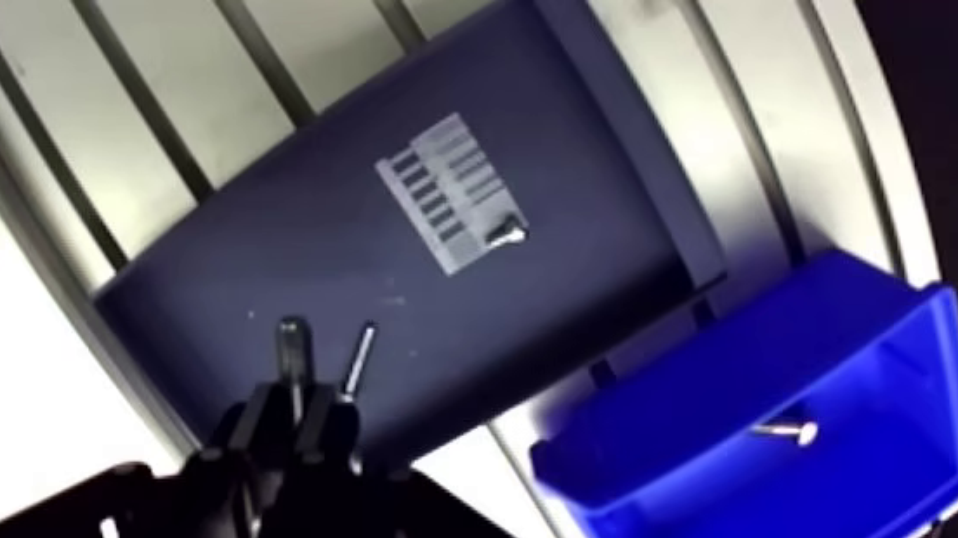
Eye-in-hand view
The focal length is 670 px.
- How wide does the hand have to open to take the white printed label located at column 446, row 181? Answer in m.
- About 0.036 metres.
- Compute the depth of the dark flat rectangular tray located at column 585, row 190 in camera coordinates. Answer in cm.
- Looks like 23.7 centimetres.
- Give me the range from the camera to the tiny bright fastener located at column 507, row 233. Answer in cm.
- That's 23.7 centimetres.
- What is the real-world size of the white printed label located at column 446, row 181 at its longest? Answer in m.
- It's about 0.050 metres long.
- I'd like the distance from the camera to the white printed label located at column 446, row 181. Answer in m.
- Approximately 0.238 metres.
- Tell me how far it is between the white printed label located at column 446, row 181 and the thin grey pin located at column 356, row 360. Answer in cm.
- About 7.8 centimetres, straight-line.
